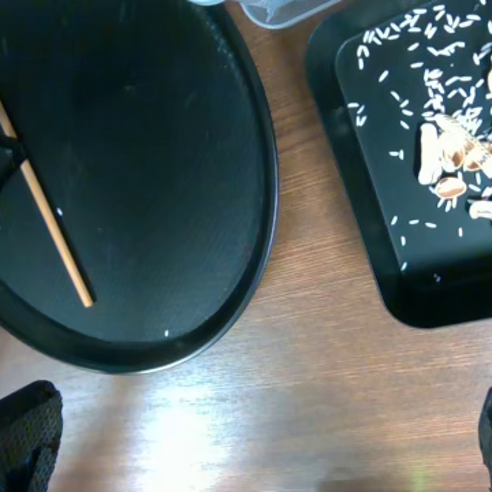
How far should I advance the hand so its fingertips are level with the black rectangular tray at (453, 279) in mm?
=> 185
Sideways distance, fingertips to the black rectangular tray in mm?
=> right by 120
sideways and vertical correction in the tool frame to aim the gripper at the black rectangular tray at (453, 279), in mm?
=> right by 120, down by 70
